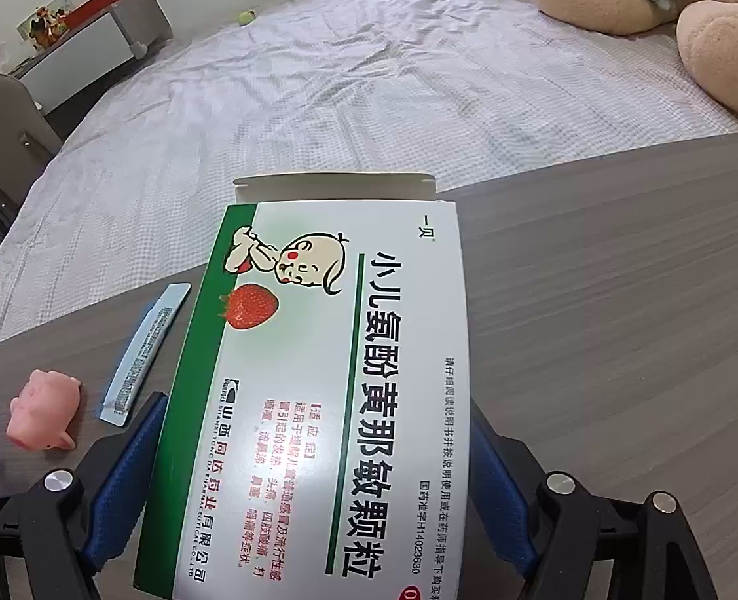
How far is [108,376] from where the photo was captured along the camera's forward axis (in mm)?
173

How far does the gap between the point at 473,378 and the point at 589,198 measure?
0.365 ft

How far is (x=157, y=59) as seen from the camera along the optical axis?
1.02 metres

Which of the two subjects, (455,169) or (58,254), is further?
(58,254)

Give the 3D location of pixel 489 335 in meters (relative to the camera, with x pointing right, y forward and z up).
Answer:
(0.045, 0.146, -0.013)

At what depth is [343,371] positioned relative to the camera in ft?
0.33

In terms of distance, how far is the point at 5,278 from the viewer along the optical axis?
0.46 metres

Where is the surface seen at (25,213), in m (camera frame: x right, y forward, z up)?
(-0.699, 0.593, 0.185)

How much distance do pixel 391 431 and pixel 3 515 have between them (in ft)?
0.30

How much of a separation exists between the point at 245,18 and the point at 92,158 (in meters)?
0.72

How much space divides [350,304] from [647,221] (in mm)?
154

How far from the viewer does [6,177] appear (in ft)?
2.78

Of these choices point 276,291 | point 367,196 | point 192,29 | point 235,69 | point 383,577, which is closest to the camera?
point 383,577

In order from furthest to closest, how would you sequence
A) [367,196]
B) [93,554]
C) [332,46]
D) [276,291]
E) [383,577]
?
[332,46] → [367,196] → [276,291] → [383,577] → [93,554]

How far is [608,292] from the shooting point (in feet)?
0.47

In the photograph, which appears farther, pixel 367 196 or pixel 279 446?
pixel 367 196

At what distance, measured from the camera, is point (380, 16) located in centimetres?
71.8

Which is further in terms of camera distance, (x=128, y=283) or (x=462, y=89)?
(x=462, y=89)

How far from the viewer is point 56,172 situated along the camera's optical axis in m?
0.68

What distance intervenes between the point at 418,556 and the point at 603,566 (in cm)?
7.0

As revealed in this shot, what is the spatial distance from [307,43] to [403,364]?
2.619 ft

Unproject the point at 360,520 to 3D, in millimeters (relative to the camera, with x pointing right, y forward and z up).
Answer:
(0, 81, -49)

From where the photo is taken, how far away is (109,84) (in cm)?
103.9
